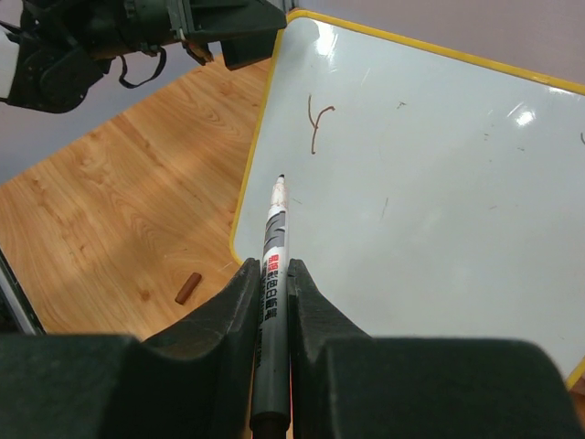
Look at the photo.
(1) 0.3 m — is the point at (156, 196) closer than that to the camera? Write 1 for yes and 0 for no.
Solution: 0
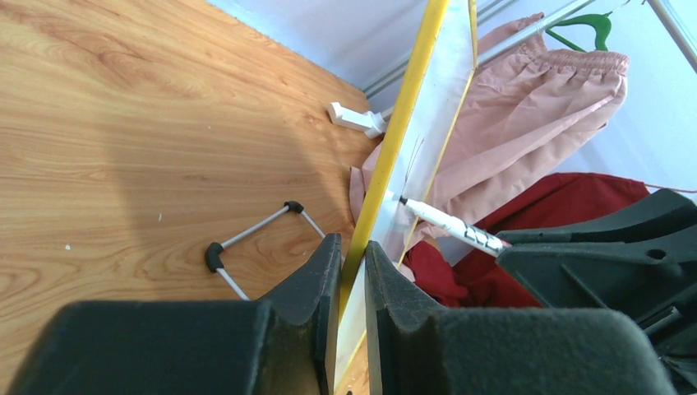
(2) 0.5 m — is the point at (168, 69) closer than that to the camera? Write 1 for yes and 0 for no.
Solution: 1
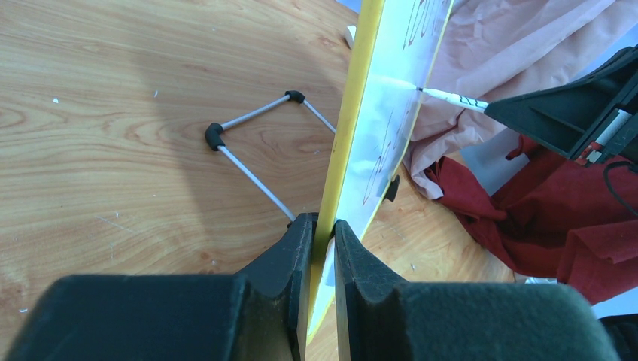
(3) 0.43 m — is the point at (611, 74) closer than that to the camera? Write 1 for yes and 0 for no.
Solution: 1
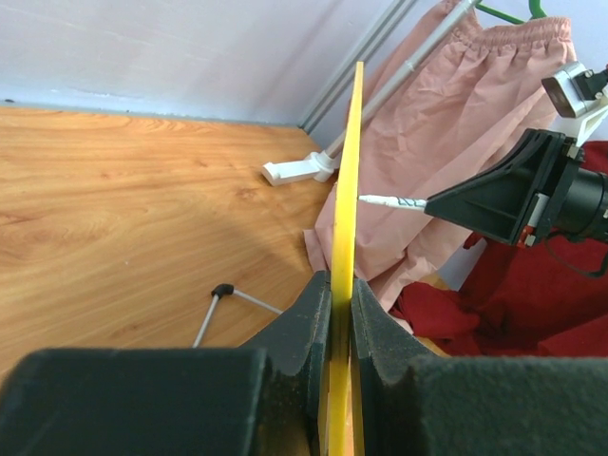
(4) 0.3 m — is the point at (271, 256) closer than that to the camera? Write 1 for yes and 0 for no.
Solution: 0
